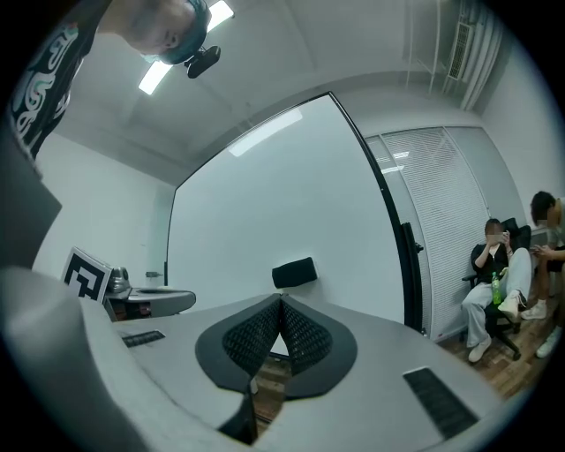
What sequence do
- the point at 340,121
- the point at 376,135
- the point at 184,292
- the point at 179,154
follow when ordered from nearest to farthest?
the point at 184,292 → the point at 340,121 → the point at 376,135 → the point at 179,154

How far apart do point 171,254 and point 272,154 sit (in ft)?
2.721

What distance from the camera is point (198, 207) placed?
0.605 meters

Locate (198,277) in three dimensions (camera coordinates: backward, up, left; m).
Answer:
(-0.503, -0.232, 0.369)

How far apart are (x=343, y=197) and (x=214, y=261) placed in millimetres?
489

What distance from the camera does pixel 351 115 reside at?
145.7cm

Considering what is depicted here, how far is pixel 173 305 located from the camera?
176 millimetres

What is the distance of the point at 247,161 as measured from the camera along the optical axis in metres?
0.495

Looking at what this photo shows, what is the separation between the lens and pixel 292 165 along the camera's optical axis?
1.279 ft

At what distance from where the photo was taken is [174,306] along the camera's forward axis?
177 millimetres

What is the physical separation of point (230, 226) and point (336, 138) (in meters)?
0.452

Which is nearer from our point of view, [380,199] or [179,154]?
[380,199]

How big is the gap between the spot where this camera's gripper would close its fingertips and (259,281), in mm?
283

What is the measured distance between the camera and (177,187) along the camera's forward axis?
84.7cm

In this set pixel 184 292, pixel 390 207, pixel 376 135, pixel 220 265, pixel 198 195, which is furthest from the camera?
pixel 376 135

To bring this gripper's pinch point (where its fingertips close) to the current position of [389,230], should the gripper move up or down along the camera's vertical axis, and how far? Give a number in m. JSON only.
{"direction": "up", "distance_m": 0.040}

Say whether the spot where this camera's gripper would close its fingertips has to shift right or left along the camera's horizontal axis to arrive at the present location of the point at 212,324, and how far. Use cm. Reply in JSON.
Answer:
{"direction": "left", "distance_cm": 3.0}

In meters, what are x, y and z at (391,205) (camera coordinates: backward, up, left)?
(-0.248, 0.043, -0.243)

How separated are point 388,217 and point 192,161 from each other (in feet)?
10.013

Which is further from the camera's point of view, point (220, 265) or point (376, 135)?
point (376, 135)

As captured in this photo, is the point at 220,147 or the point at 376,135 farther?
the point at 220,147

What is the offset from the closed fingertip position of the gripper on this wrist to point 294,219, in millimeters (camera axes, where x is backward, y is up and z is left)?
(-245, 67, -38)

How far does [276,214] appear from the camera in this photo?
14.92 inches

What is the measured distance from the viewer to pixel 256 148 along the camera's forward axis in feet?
1.605

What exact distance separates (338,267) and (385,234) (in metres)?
0.126

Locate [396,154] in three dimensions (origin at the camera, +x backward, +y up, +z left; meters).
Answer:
(-1.173, 0.821, -1.343)

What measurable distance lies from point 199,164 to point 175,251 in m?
2.380
